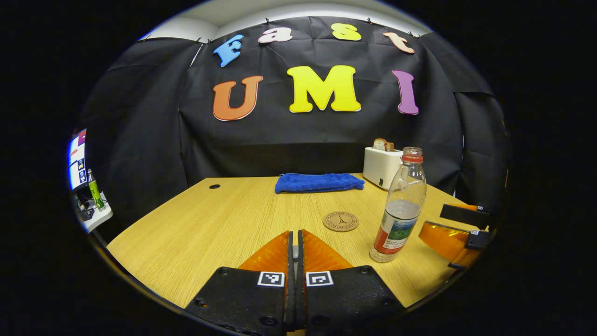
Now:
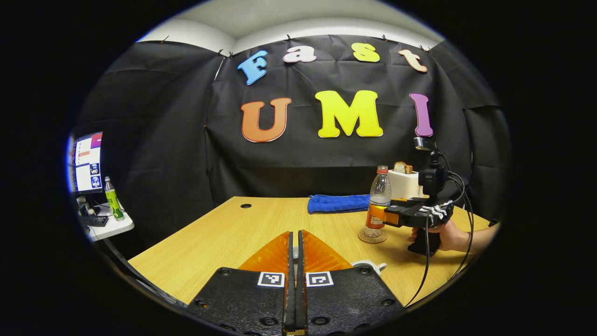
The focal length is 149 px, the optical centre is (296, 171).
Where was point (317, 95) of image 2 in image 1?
[289, 71]
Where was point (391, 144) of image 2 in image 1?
[370, 120]
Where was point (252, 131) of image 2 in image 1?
[222, 110]
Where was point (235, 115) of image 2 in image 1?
[207, 97]
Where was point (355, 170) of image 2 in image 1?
[329, 147]
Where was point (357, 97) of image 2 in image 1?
[333, 72]
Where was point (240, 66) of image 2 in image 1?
[216, 50]
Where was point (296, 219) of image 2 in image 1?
[261, 199]
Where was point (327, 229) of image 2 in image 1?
[291, 210]
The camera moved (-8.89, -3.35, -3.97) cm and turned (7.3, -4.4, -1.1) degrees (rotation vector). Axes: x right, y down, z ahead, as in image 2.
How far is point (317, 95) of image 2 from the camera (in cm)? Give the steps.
Same point in image 1: (289, 71)
Lens distortion: too large to triangulate
Depth ≈ 71.5 cm
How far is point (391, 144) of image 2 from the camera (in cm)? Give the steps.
Same point in image 1: (370, 120)
Lens distortion: too large to triangulate
Depth ≈ 66.0 cm
